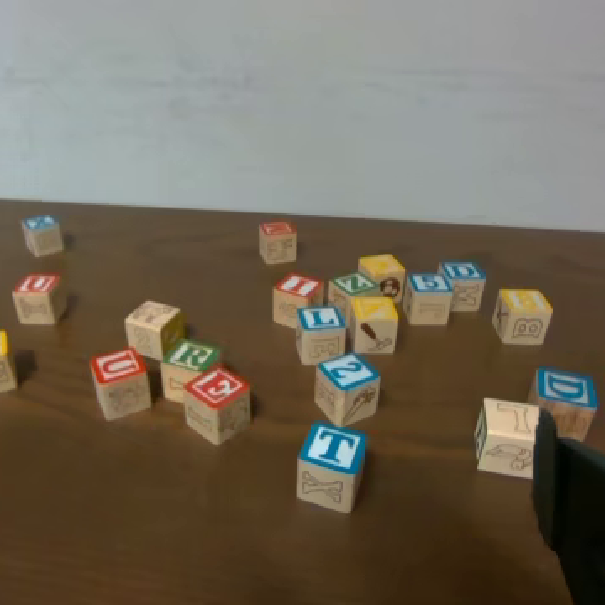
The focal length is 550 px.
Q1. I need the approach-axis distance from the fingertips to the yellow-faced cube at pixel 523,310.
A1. Roughly 286 mm.

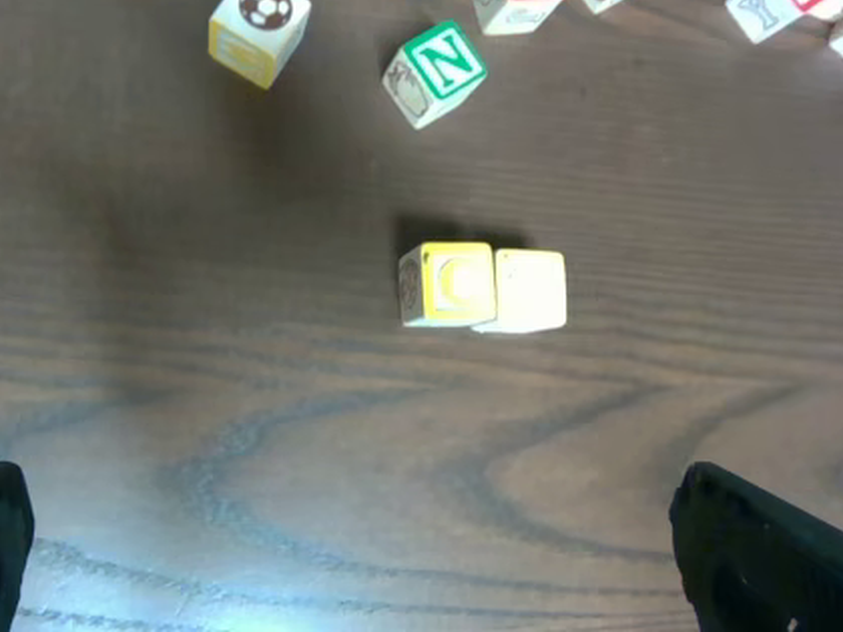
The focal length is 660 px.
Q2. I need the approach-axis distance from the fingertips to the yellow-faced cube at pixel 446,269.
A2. Roughly 158 mm.

